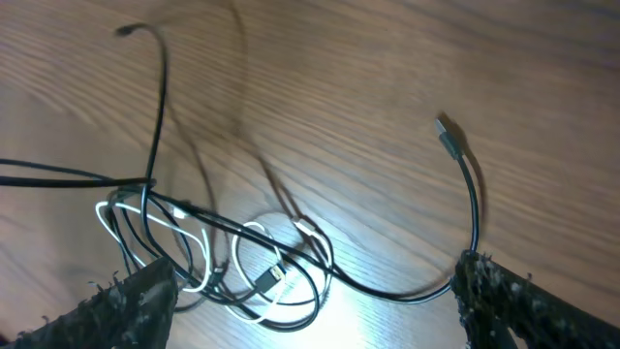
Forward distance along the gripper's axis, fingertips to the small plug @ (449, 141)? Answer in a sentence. For the fingertips to be even with the small plug @ (449, 141), the arm must advance 17.0 cm.
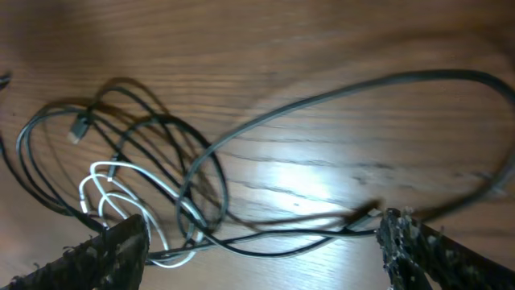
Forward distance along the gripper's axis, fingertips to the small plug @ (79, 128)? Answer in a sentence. For the fingertips to be even with the small plug @ (79, 128), the arm must advance 18.0 cm.
